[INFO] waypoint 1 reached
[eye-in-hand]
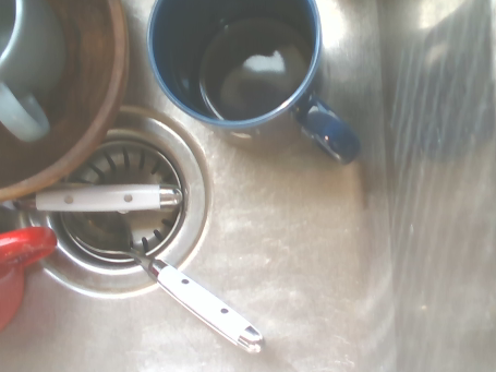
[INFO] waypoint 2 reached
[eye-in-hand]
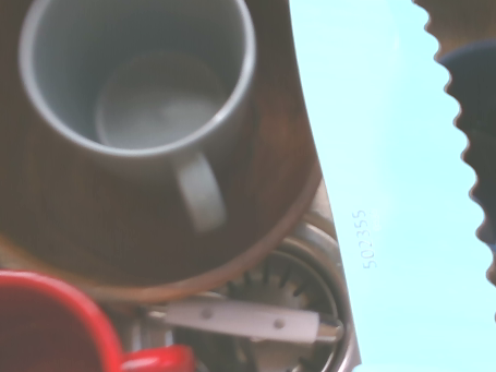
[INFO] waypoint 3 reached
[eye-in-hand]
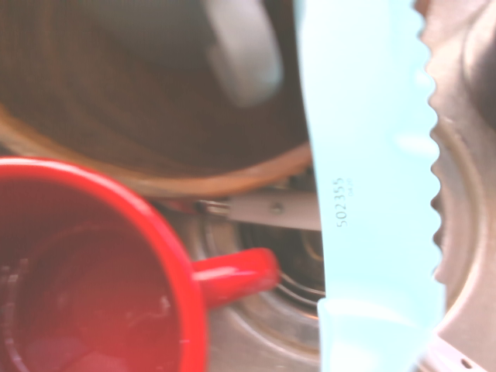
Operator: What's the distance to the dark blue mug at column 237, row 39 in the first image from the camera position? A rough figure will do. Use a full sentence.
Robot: The camera's distance to the dark blue mug at column 237, row 39 in the first image comes out to 424 mm.
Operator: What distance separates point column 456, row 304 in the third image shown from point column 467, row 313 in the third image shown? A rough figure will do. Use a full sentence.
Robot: The real-world distance between point column 456, row 304 in the third image shown and point column 467, row 313 in the third image shown is approximately 6 mm.
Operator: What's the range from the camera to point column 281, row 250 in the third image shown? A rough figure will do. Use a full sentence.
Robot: Looking through the camera, point column 281, row 250 in the third image shown is about 215 mm away.
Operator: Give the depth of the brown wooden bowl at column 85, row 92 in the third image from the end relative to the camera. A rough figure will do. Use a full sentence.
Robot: Along the camera's viewing axis, the brown wooden bowl at column 85, row 92 in the third image from the end is 437 mm out.
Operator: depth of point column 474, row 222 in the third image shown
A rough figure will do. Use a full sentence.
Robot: The camera sees point column 474, row 222 in the third image shown at a depth of 218 mm.
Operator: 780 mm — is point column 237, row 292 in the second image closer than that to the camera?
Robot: Yes
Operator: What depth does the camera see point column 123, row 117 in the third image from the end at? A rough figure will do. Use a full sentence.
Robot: The picture puts point column 123, row 117 in the third image from the end at a depth of 440 mm.
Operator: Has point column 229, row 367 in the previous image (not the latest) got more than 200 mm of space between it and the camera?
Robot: Yes
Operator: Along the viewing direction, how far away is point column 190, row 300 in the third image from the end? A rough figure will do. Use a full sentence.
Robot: From the lens, point column 190, row 300 in the third image from the end is about 429 mm away.
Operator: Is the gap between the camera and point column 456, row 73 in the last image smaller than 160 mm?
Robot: No
